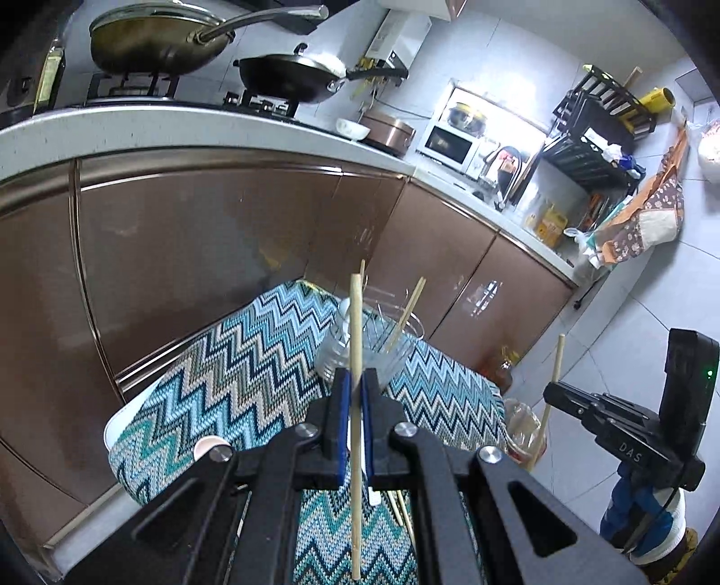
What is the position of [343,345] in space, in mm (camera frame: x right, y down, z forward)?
(-19, 63, 403)

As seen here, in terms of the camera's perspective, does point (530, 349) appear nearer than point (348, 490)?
No

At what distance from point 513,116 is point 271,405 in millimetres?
1915

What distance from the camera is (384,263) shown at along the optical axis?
1.316 metres

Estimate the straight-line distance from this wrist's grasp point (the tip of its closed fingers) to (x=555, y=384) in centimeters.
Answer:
17.1

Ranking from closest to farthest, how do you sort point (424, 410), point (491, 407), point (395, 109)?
1. point (424, 410)
2. point (491, 407)
3. point (395, 109)

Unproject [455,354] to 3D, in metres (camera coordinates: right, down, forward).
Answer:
(0.502, 0.261, 1.318)

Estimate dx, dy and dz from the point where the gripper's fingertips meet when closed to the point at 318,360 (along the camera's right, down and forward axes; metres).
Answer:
(-0.063, 0.060, 0.317)

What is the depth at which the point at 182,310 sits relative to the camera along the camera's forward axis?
15.74 inches

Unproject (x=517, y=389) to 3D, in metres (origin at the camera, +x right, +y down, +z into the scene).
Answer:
(0.740, 0.397, 1.072)

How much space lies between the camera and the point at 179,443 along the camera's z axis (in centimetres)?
26.0

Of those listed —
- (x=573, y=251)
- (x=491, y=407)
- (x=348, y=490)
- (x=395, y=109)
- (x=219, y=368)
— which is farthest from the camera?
(x=395, y=109)

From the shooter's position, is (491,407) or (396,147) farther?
(396,147)

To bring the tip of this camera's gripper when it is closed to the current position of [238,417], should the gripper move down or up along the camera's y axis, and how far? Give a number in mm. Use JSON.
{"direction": "down", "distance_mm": 123}

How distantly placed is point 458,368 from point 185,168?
67.2 cm

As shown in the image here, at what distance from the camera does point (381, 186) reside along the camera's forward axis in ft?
2.930

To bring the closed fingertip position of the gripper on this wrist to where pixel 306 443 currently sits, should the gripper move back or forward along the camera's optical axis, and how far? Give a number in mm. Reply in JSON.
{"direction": "back", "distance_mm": 57}

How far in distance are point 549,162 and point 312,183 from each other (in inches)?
59.77

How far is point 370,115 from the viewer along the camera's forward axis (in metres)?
1.302

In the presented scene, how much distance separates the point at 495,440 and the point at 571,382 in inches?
29.14

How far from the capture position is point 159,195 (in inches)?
9.79

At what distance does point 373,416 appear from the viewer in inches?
3.53

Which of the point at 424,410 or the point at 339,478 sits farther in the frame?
the point at 424,410

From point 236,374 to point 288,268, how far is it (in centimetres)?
34.7

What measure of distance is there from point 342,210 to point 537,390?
109.8cm

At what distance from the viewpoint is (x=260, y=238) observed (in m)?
0.496

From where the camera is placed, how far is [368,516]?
11.06 inches
